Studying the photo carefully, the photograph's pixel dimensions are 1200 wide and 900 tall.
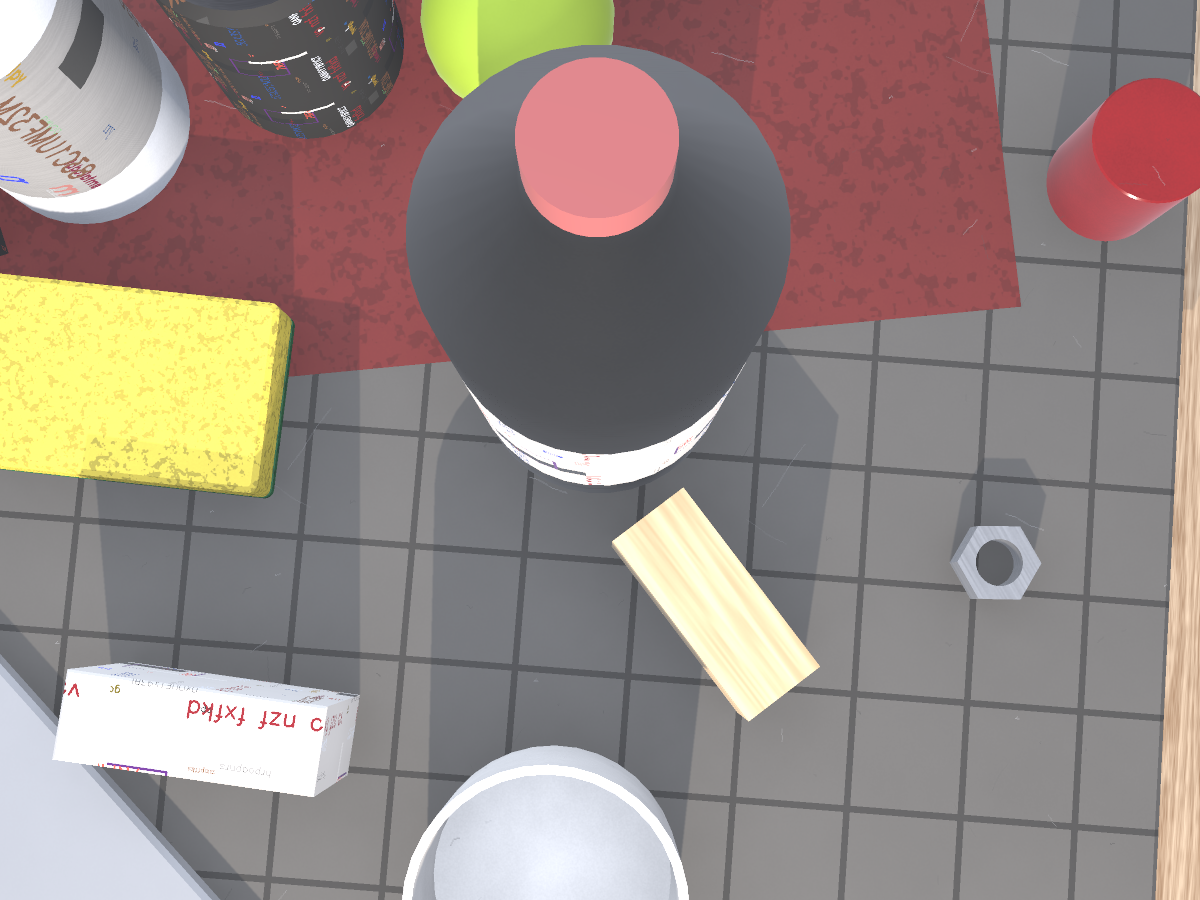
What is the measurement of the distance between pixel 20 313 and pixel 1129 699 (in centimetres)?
41.3

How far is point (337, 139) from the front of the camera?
62.8 cm

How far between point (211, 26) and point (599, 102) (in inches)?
9.20

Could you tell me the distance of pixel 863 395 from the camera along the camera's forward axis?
619mm

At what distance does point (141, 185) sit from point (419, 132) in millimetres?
102

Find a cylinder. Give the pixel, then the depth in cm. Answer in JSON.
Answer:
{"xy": [1128, 160], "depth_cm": 56.6}

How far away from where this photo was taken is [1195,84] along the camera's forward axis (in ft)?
4.468

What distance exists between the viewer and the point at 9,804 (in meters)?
0.595

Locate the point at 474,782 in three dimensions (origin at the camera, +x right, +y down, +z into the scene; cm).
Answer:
(-4.0, 10.6, 54.2)

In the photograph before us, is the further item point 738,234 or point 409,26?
point 409,26

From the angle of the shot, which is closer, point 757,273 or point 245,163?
point 757,273

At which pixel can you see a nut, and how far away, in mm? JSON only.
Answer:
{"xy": [1019, 555], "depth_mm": 603}

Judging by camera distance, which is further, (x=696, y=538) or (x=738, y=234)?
(x=696, y=538)

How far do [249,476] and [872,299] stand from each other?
0.761 ft

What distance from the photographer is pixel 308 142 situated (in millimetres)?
628

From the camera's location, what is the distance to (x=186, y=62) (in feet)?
2.070

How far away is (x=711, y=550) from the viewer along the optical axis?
0.567m

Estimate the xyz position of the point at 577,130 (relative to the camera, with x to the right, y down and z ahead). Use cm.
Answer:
(-0.4, -5.8, 31.0)

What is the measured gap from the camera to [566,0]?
1.878 ft
